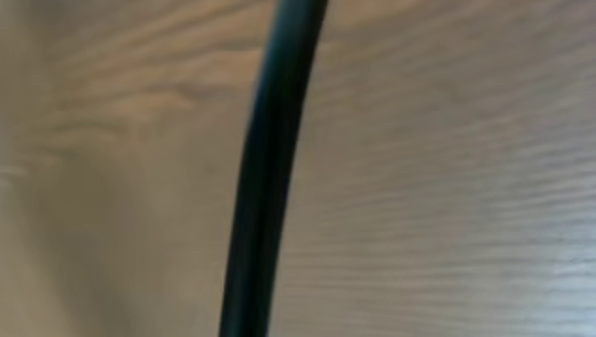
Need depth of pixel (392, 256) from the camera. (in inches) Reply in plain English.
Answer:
Close to 9.6 in.
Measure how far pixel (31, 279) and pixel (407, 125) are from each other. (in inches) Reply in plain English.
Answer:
~18.5 in
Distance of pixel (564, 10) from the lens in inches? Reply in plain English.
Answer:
Its depth is about 7.1 in.
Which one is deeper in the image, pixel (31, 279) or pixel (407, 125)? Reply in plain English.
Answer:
pixel (31, 279)
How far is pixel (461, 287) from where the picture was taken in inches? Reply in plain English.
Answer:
8.9 in from the camera.
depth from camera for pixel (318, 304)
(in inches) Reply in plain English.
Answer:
11.1 in.
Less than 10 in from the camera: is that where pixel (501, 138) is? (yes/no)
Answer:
yes
